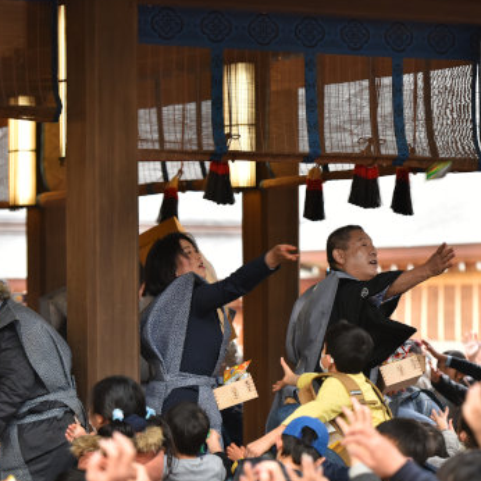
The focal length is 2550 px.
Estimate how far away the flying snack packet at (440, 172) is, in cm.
1261.7
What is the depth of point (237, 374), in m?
11.922
